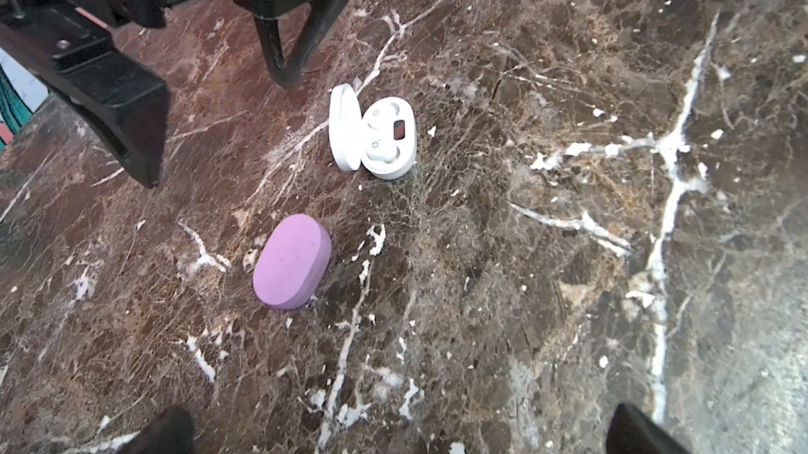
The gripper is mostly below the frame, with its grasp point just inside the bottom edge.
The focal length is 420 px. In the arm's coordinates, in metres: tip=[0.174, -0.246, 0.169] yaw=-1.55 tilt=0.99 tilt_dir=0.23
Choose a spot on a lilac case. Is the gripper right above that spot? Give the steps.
Lilac case: at (292, 263)
Going straight down, the gripper lands at: (480, 427)
Gap right in the image ≈ -0.108 m
Gap up in the image ≈ 0.089 m
Image right, in the arm's axes = (cos(yaw), sin(yaw)) = (cos(-1.55), sin(-1.55)) = (0.021, -1.000)
Image up, in the arm's axes = (-sin(yaw), cos(yaw)) = (1.000, 0.021)
Move = gap right × image right + gap up × image up = -0.108 × (0.021, -1.000) + 0.089 × (1.000, 0.021) = (0.087, 0.110) m
Goal = tip + move = (0.174, -0.246) + (0.087, 0.110) = (0.261, -0.136) m
Distance to move = √(0.087² + 0.110²) = 0.140 m
Lined up (within 0.02 m)? 0.140 ≥ 0.02, so no
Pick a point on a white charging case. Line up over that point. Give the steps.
White charging case: at (380, 132)
Going straight down, the gripper lands at: (480, 427)
Gap right in the image ≈ -0.050 m
Gap up in the image ≈ 0.176 m
Image right, in the arm's axes = (cos(yaw), sin(yaw)) = (cos(-1.55), sin(-1.55)) = (0.021, -1.000)
Image up, in the arm's axes = (-sin(yaw), cos(yaw)) = (1.000, 0.021)
Move = gap right × image right + gap up × image up = -0.050 × (0.021, -1.000) + 0.176 × (1.000, 0.021) = (0.175, 0.054) m
Goal = tip + move = (0.174, -0.246) + (0.175, 0.054) = (0.349, -0.192) m
Distance to move = √(0.175² + 0.054²) = 0.183 m
Lined up to begin with (within 0.02 m)? 0.183 ≥ 0.02, so no
